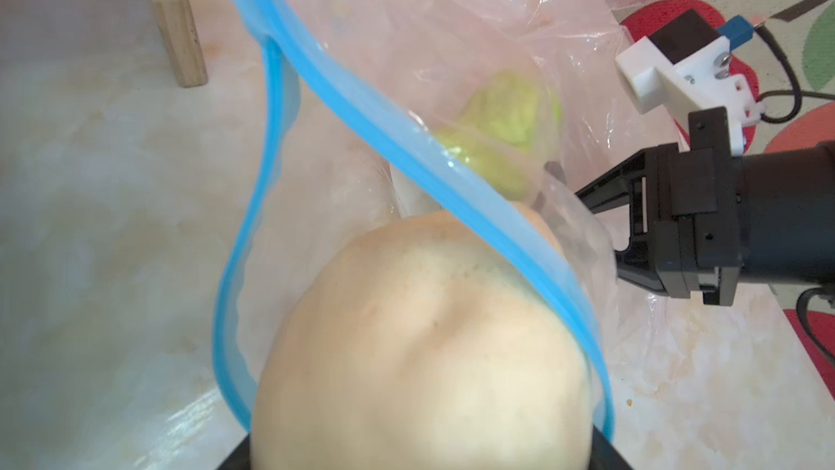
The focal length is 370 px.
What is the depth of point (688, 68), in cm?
20.1
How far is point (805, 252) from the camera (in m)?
0.137
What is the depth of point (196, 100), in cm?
20.2
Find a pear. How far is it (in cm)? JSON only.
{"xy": [417, 382], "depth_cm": 6.4}
